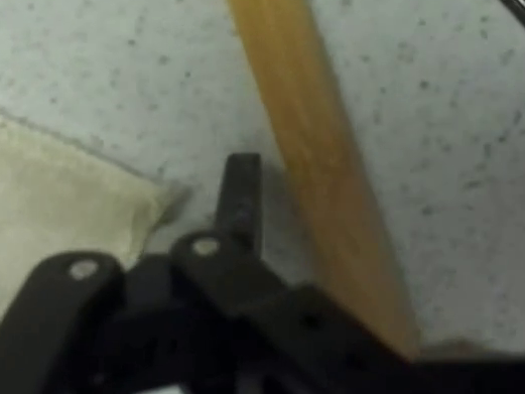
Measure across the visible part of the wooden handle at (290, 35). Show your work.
True size ~ 1.6 cm
Opposite edges: (245, 51), (316, 27)
Apparent size = sqrt((316 - 245)**2 + (51 - 27)**2) = 75 px
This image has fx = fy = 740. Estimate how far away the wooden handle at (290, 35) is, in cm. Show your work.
Distance = focal length * true size / apparent size = 740 * 1.6 / 75 = 15.8 cm
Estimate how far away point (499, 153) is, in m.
0.167
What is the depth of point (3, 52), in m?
0.160
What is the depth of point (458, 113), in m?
0.164
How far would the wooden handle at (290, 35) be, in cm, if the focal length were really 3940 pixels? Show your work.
Distance = focal length * true size / apparent size = 3940 * 1.6 / 75 = 84.1 cm
